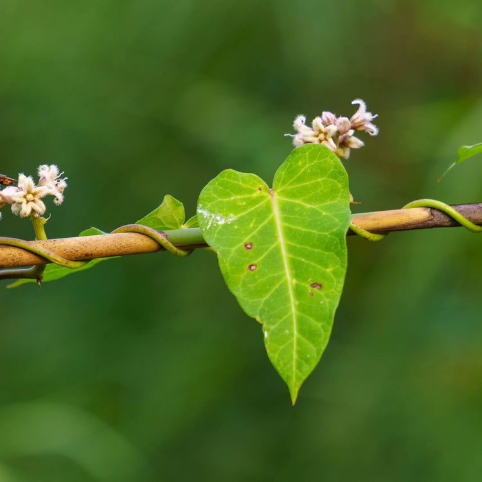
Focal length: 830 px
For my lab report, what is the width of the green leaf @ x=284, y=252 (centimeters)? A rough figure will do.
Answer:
Just about 3 cm.
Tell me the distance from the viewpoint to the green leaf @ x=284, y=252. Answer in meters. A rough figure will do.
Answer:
It's about 0.21 m away.
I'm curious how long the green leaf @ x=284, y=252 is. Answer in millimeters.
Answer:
Best guess, 60 mm.
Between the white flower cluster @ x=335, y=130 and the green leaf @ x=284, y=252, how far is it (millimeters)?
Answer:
approx 42 mm
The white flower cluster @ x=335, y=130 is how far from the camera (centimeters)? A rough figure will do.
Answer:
Roughly 23 cm.
